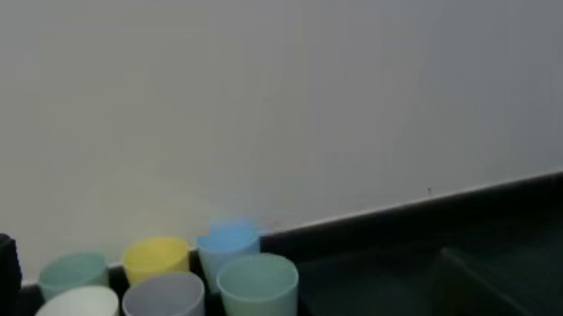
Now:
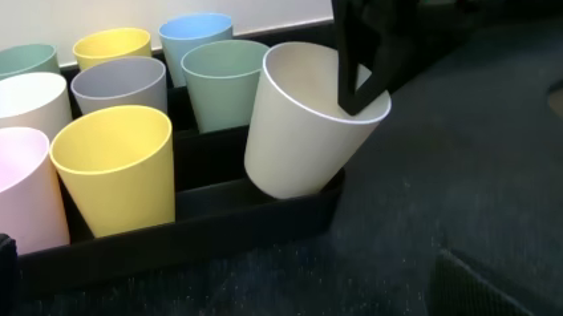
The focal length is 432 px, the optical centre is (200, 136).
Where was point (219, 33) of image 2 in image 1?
[250, 246]
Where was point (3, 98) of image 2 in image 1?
out of view
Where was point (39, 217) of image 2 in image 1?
out of view
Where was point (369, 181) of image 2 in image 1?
out of view
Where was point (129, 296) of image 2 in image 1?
out of view
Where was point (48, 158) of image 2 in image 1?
out of view
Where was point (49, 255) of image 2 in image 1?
out of view
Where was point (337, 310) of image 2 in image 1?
out of view
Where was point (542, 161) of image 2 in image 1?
out of view
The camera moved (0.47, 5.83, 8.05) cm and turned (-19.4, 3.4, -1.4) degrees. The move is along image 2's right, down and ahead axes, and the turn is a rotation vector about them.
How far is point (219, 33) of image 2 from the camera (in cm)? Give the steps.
In image 1: (250, 246)
Lens distortion: small
With the camera's turn undone = (250, 246) rotated by (19.4, -3.4, 1.4) degrees = (222, 98)
Parallax in y = 98 − 33 = 65 px
Pixels from centre = 98 − 136 = -38 px
Depth = (focal length × move down − pixels from centre × move ahead) / parallax = (432 × 5.83 − (-38) × 8.05) / 65 = (2518.56 − (-305.9)) / 65 = 2824.46 / 65 = 43.5 cm
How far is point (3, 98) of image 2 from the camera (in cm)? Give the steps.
In image 1: out of view, so can't triangulate
Depth ≈ 38.1 cm
